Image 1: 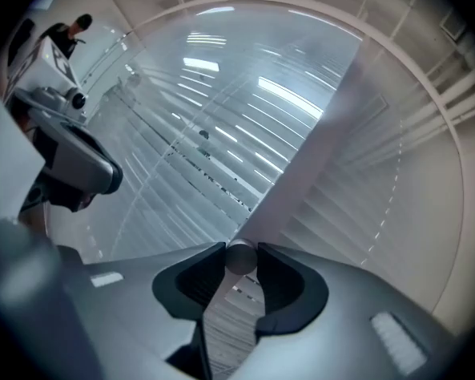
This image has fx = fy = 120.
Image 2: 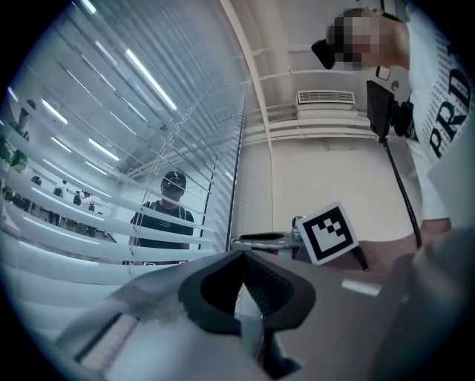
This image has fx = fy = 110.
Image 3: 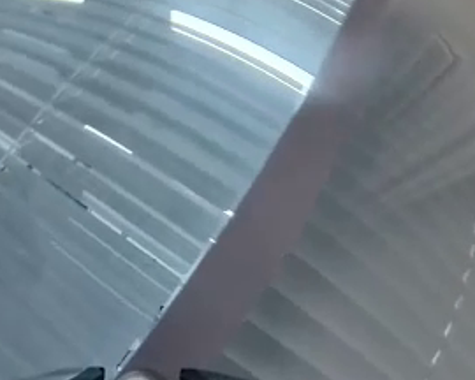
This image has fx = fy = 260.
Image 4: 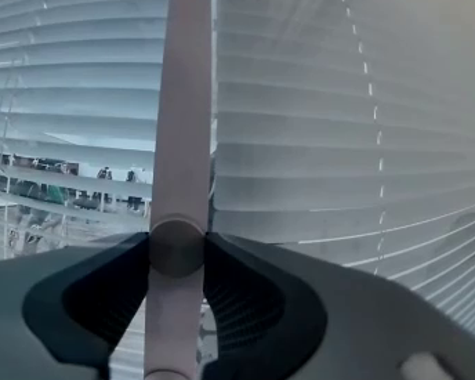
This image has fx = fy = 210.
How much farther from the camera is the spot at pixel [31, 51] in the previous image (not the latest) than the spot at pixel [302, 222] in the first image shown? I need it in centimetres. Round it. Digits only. 5
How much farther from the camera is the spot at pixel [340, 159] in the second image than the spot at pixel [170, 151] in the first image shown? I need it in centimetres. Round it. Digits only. 132
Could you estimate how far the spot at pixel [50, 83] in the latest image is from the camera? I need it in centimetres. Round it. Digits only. 13
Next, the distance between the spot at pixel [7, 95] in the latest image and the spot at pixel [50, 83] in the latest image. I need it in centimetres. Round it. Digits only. 6
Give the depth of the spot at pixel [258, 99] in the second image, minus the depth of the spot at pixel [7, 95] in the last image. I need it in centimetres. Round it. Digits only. 75
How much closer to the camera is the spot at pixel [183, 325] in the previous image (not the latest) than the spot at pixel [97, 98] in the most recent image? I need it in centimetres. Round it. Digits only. 3
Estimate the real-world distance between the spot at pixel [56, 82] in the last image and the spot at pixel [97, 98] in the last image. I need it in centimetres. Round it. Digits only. 5
